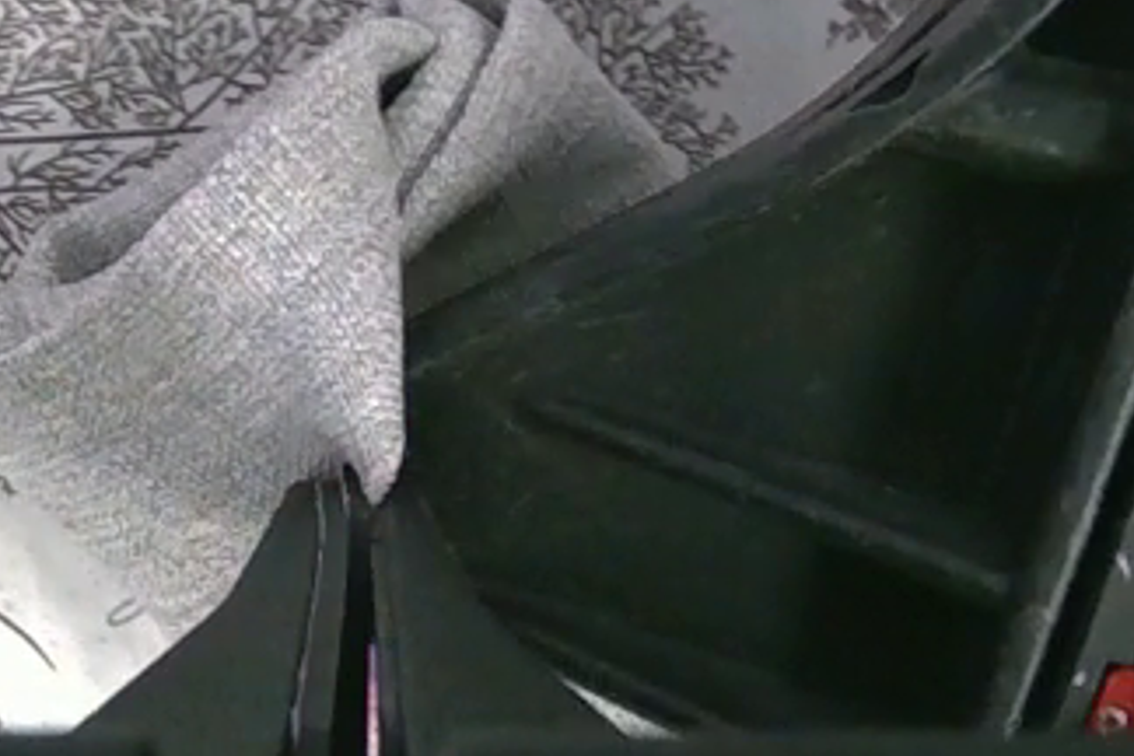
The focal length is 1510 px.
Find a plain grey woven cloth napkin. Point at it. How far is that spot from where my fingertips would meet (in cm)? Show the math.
Where the fingertips would meet: at (363, 500), depth ~ 14.9 cm
Plain grey woven cloth napkin: at (166, 379), depth ~ 14.6 cm
Forward = object depth - fingertip depth = 14.6 - 14.9 = -0.3 cm
Right of the fingertips ~ -1.9 cm
Down from the fingertips ~ -1.2 cm
Straight-line distance = sqrt(forward**2 + right**2 + down**2) = sqrt((-0.3)**2 + (-1.9)**2 + (-1.2)**2) = 2.3 cm
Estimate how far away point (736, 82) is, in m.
0.20
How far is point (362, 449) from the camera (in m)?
0.14
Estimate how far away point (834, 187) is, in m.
0.13
